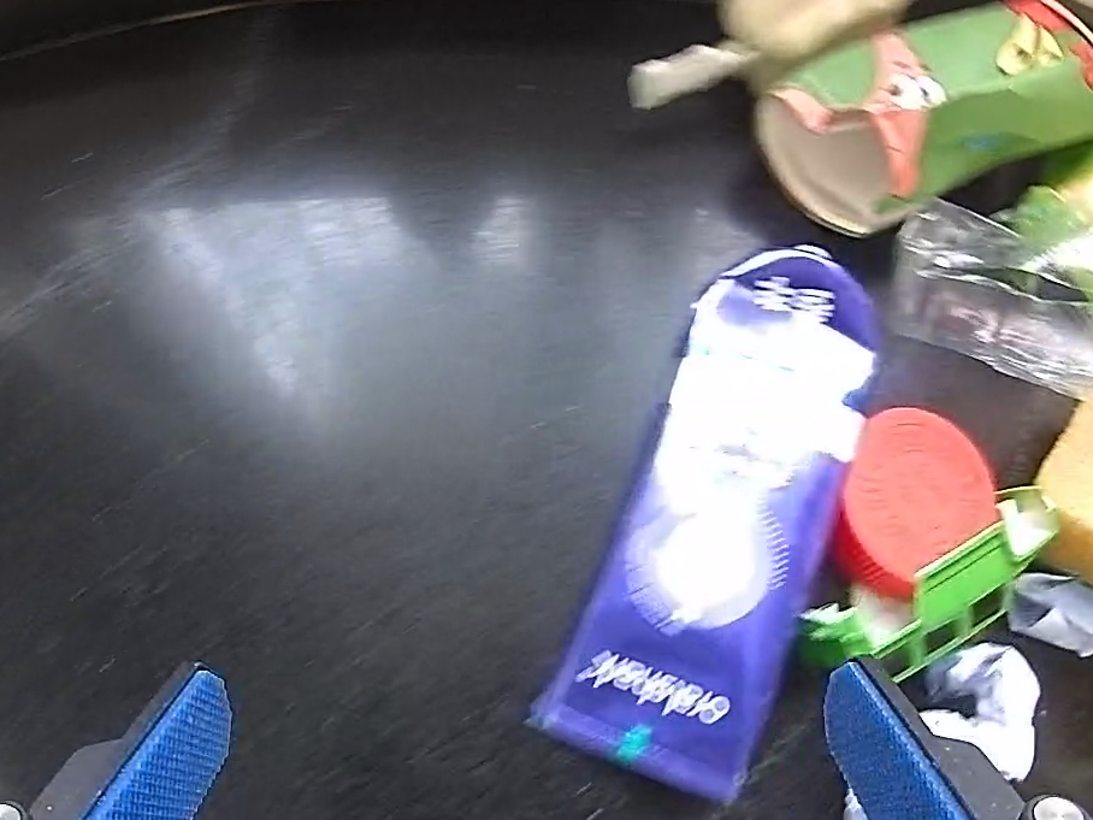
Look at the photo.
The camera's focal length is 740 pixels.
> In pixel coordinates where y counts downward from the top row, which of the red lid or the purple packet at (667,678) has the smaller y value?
the red lid
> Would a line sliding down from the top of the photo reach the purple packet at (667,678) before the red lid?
no
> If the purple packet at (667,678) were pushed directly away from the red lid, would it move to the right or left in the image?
left
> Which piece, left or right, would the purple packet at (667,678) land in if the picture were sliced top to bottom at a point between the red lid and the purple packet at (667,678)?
left
